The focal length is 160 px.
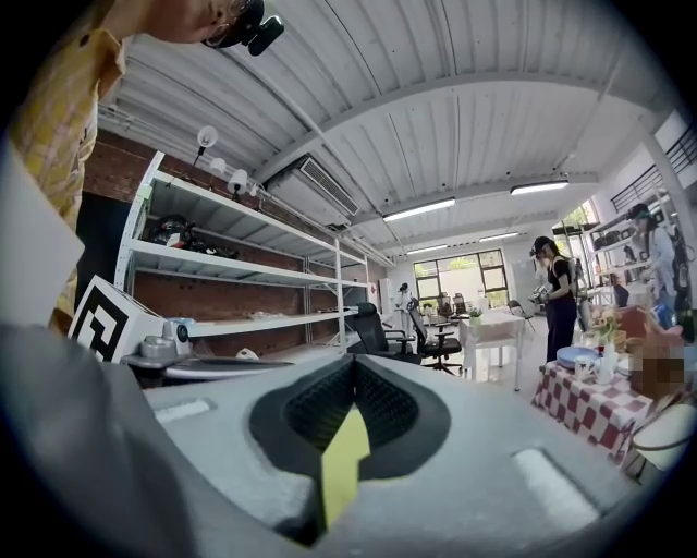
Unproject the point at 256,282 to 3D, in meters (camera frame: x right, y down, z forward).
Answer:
(-1.147, 0.077, 1.830)

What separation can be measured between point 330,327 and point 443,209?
349.7 cm

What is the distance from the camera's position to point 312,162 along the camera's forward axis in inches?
66.43

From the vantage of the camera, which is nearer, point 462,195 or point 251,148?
point 251,148

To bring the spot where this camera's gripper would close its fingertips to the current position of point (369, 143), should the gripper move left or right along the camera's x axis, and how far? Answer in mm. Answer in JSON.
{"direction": "right", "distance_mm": 226}

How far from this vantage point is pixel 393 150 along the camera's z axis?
184.6 cm

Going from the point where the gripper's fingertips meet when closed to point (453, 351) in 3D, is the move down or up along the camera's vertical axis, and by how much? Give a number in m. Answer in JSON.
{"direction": "down", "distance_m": 0.923}

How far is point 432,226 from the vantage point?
4.173 m

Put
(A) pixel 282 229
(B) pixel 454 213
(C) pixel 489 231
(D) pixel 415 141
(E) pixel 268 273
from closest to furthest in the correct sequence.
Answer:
(E) pixel 268 273
(A) pixel 282 229
(D) pixel 415 141
(B) pixel 454 213
(C) pixel 489 231

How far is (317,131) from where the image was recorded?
1285mm

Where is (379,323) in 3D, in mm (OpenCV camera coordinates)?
(380, 646, 2223)

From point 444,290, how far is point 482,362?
362.9 centimetres

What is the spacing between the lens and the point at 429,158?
1944mm

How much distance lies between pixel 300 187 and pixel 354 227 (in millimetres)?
1710

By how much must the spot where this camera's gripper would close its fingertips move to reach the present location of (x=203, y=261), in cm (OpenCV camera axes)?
(-91.3, -14.8, 71.5)

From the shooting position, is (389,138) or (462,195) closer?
(389,138)

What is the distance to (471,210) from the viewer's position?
130.44 inches

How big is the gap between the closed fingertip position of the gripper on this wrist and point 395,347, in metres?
2.525

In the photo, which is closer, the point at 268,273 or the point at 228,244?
the point at 268,273

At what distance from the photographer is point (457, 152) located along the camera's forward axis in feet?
5.752

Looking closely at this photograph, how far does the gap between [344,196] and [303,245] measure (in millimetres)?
1039

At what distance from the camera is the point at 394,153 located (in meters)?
1.885

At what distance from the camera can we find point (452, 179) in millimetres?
2320

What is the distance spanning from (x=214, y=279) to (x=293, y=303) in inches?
44.78

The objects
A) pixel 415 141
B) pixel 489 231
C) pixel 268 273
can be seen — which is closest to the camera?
pixel 268 273

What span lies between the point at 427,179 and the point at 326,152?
5.485 ft

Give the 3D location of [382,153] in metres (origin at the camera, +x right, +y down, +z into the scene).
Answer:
(0.409, -1.637, 1.888)
